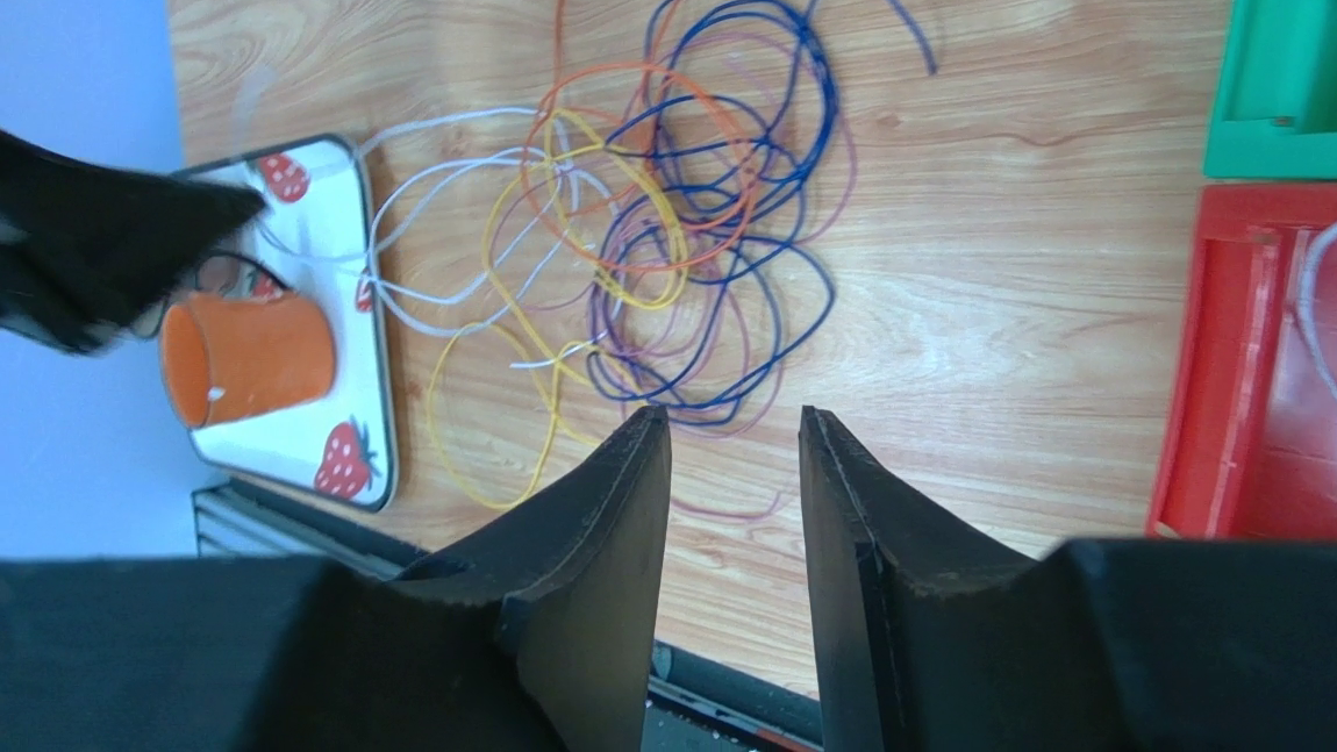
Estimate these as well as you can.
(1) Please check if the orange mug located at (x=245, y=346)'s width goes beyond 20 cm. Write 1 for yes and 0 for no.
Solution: 0
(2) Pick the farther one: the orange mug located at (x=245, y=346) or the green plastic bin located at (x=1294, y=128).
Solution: The orange mug, I'd say.
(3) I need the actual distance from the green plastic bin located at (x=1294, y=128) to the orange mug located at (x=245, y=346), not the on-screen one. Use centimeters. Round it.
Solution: Roughly 57 cm in a straight line.
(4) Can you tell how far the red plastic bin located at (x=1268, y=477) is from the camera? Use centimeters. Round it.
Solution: About 24 cm.
